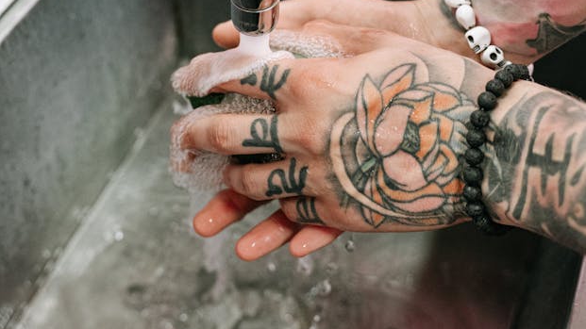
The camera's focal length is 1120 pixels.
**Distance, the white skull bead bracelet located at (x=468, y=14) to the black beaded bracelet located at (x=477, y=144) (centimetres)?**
10.8cm.

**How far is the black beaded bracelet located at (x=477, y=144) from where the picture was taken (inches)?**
21.4in.

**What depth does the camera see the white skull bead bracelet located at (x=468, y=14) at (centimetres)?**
62.7cm.

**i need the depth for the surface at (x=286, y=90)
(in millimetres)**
567mm.

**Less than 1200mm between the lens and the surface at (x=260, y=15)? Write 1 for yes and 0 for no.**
1

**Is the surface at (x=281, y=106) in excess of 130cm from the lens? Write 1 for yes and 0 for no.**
0

